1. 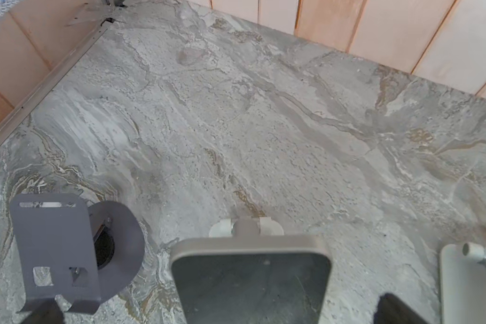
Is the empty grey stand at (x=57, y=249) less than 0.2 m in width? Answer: yes
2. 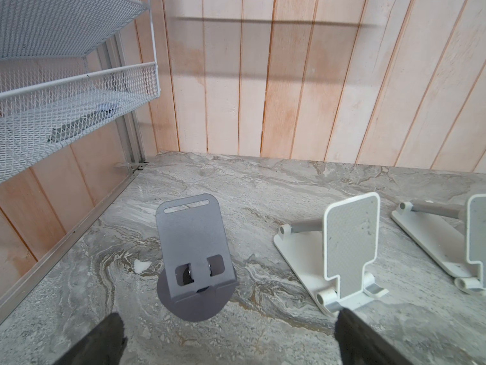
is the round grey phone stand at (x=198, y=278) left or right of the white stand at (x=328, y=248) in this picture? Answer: left
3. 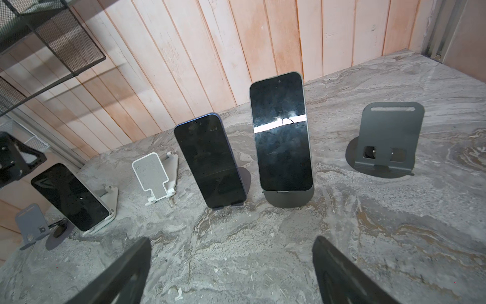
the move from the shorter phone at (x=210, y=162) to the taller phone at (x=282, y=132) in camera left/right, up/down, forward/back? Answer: right: 0.100 m, up: 0.041 m, back: 0.029 m
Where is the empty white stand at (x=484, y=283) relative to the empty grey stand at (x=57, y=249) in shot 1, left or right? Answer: right
